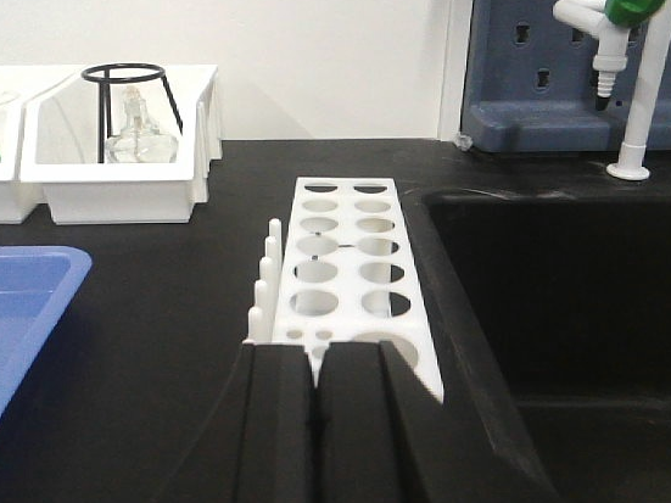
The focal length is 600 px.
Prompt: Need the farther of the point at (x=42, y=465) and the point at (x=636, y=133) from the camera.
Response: the point at (x=636, y=133)

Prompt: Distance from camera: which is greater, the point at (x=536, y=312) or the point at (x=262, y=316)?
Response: the point at (x=536, y=312)

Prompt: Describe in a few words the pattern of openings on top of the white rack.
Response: Two columns of round holes

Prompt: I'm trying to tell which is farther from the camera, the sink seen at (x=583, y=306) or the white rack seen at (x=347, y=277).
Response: the sink

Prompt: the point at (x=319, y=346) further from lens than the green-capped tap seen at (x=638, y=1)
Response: no

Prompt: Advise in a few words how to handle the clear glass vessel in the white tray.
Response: Grip it gently; it's fragile.

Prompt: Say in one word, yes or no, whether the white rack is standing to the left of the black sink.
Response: Yes

